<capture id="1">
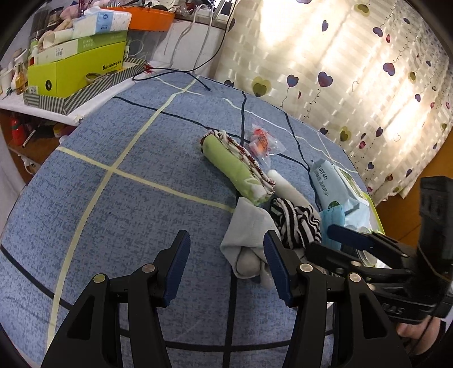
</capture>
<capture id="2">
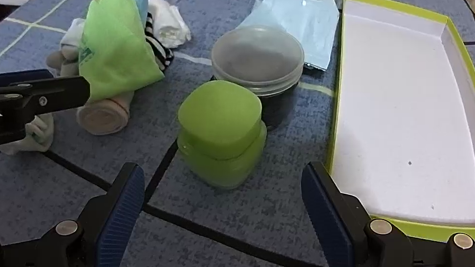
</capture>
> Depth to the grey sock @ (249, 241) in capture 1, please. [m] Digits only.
0.151
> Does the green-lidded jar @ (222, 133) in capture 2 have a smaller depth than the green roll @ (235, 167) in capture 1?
yes
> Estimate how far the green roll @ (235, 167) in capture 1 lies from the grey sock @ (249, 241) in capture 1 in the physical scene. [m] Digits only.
0.090
